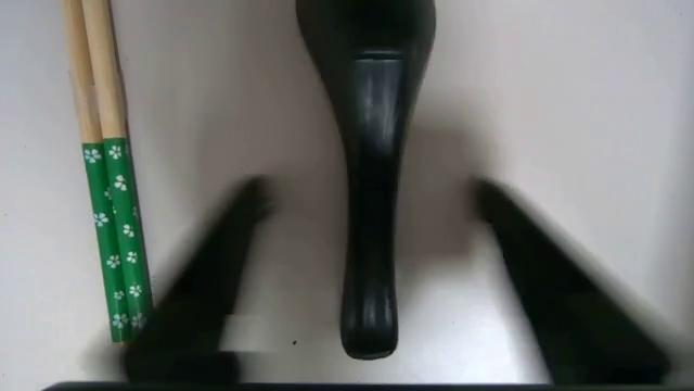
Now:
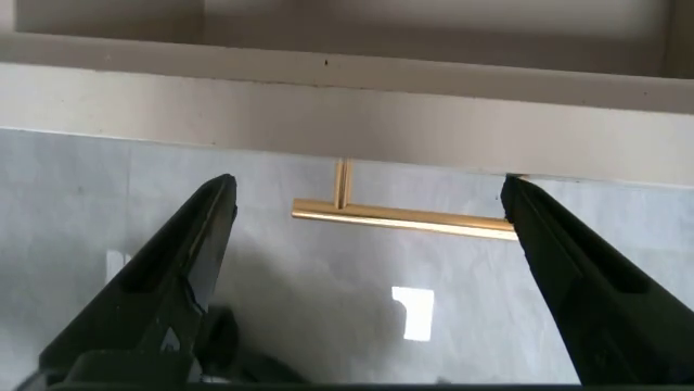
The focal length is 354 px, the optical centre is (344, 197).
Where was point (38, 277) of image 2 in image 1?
out of view
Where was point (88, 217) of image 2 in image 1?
out of view
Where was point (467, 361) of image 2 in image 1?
out of view
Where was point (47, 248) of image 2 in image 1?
out of view
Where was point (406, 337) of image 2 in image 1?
out of view
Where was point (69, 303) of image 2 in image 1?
out of view
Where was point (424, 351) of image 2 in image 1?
out of view
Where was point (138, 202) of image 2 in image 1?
out of view
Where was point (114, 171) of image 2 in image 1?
out of view
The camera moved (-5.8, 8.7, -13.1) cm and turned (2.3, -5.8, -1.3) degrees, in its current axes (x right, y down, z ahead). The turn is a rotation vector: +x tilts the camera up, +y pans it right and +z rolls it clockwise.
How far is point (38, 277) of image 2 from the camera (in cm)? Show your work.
Same point in image 1: out of view, so can't triangulate
Estimated depth ~ 70.3 cm
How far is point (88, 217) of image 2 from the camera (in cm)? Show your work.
Same point in image 1: out of view, so can't triangulate
Estimated depth ~ 69.7 cm
